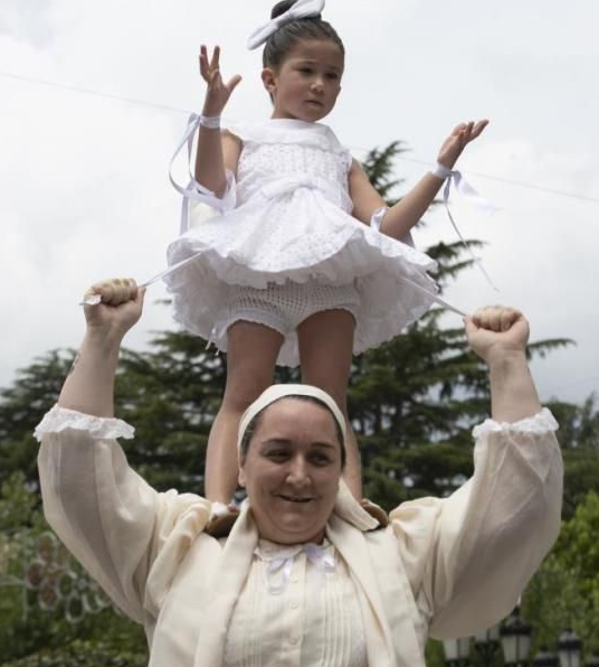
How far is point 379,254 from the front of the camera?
4421 millimetres

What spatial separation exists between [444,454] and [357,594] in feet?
73.6

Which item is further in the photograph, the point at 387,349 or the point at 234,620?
the point at 387,349

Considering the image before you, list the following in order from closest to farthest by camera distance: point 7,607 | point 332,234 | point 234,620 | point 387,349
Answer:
point 234,620
point 332,234
point 7,607
point 387,349

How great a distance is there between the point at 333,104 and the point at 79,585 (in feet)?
53.0

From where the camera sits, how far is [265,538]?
375 centimetres

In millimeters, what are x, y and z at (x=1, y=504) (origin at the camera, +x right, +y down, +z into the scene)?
(-5193, 2972, 24999)

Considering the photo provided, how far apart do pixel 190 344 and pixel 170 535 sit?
22871 millimetres

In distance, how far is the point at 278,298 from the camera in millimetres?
4474

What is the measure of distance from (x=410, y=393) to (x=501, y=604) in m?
23.6

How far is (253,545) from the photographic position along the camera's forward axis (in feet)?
12.1

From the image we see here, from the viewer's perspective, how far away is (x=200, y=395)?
26417 millimetres

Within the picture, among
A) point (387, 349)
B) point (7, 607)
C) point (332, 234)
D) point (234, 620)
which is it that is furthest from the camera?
point (387, 349)

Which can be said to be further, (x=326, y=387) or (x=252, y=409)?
(x=326, y=387)

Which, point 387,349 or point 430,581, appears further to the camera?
point 387,349

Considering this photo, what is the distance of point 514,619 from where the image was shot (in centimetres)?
1433

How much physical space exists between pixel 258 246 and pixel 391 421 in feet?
76.9

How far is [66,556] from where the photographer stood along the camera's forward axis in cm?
2009

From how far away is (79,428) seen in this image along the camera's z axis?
359cm

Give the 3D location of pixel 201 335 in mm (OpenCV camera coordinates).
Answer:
(-325, 6, 4768)

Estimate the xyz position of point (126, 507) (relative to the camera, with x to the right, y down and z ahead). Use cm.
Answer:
(-44, 44, 366)

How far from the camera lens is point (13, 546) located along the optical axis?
20.5 m

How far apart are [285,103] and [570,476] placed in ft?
81.5
